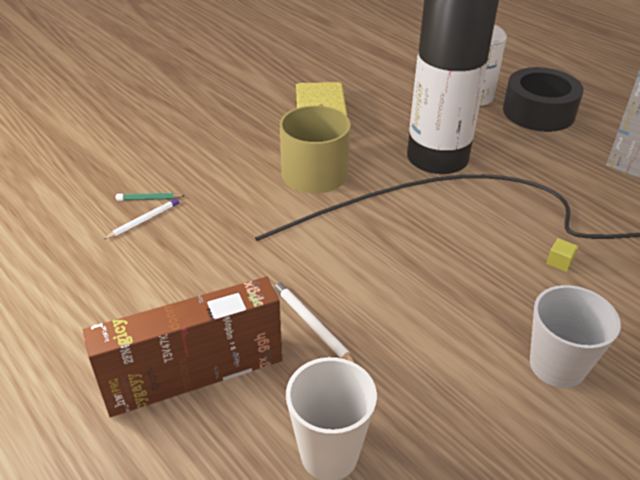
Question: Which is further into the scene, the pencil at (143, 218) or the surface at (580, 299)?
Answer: The pencil at (143, 218).

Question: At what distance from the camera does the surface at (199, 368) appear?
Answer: 64.8 cm.

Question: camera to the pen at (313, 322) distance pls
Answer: 72.0 cm.

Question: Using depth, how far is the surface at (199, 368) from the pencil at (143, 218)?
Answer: 27.1 cm.

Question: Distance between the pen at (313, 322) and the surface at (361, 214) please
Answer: 20.0 cm.

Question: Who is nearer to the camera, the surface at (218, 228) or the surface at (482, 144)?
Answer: The surface at (218, 228).

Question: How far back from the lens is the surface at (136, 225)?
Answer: 84.6 cm.

